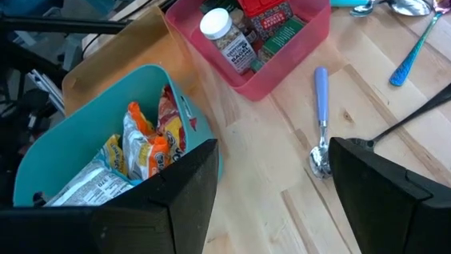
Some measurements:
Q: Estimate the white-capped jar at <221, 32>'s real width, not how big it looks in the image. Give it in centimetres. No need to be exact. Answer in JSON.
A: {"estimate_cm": 4}
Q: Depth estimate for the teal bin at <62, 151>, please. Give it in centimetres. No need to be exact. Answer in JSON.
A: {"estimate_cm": 41}
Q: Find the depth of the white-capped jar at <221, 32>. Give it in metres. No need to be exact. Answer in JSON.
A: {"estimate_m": 0.35}
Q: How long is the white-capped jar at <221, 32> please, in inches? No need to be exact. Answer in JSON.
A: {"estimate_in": 4}
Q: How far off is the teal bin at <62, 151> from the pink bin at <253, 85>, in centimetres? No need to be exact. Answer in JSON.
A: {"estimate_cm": 32}
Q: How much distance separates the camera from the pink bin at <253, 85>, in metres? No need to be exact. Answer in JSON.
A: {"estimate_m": 0.36}
